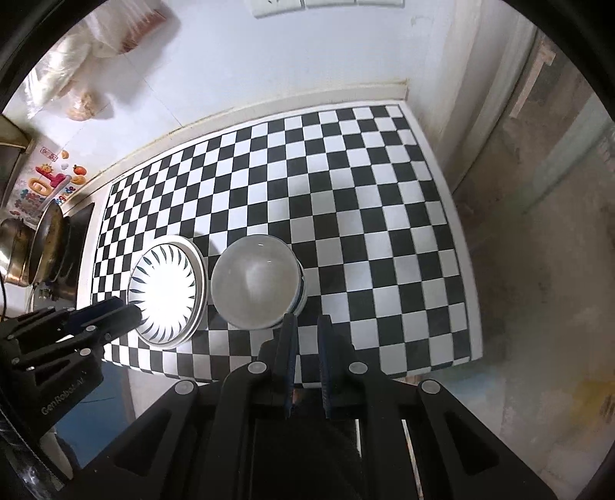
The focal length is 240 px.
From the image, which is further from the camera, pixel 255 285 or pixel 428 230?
pixel 428 230

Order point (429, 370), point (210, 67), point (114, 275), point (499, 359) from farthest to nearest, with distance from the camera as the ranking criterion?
point (114, 275) → point (499, 359) → point (210, 67) → point (429, 370)

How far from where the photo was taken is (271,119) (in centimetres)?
46.1

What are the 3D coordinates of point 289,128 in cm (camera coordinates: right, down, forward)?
(-3.7, -27.9, 44.3)

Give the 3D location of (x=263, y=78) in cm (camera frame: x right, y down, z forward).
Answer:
(-8.9, -37.4, 37.5)

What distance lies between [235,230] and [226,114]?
292 mm

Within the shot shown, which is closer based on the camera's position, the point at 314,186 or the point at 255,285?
the point at 255,285

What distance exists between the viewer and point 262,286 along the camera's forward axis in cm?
30.2

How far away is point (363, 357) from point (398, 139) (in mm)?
392

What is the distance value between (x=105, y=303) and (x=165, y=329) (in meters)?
0.249

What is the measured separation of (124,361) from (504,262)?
816 mm

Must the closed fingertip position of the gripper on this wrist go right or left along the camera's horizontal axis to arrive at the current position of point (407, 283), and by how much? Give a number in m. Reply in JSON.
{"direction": "right", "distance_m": 0.146}

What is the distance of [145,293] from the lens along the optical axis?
1.220 ft

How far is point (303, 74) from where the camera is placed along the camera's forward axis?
0.375m

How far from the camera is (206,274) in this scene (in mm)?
352

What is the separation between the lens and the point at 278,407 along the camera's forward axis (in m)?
0.061

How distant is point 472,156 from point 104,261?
0.895m

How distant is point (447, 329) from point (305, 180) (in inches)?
13.19

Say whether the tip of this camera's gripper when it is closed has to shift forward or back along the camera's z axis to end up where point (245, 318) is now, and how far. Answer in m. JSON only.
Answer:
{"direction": "forward", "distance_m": 0.144}

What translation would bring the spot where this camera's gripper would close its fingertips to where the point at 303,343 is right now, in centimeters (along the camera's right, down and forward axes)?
(-0.5, 8.2, 20.0)

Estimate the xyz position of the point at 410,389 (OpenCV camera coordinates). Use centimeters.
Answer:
(3.3, 4.1, 6.3)

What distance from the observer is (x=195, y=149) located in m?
0.481

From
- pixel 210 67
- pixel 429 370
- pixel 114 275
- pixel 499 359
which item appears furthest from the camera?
pixel 114 275

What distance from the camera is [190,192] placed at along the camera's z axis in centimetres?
44.4

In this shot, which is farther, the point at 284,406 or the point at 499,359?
the point at 499,359

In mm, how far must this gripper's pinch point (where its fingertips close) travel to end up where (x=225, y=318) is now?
166

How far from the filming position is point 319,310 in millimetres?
337
